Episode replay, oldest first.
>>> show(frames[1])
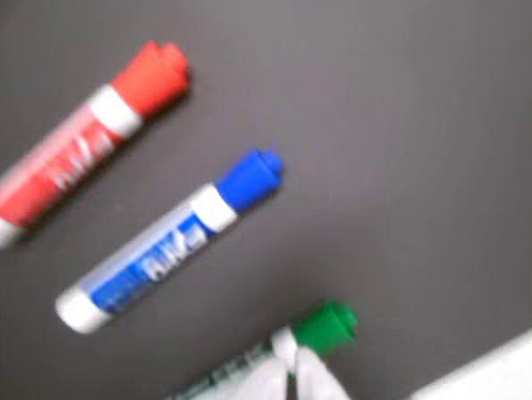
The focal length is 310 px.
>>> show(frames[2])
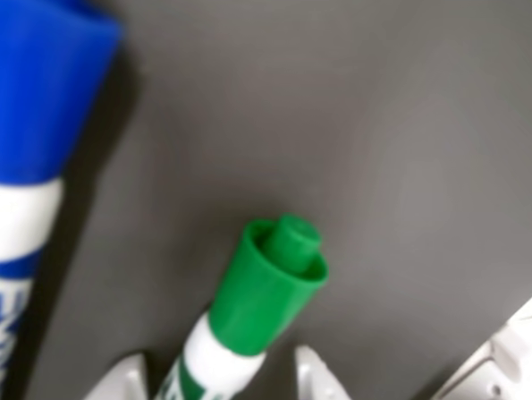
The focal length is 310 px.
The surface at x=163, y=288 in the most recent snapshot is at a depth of 7.6 cm.
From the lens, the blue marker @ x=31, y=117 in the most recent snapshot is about 4.4 cm away.
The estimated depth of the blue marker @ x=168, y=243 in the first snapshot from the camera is 13.9 cm.
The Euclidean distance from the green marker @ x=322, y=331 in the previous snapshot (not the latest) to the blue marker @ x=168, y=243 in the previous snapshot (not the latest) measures 8.1 cm.
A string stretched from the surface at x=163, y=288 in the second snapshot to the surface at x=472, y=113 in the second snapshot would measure 8.1 cm.
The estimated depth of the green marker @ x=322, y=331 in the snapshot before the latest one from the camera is 14.2 cm.
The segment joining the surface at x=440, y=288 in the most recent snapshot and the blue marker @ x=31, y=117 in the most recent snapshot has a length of 10.7 cm.
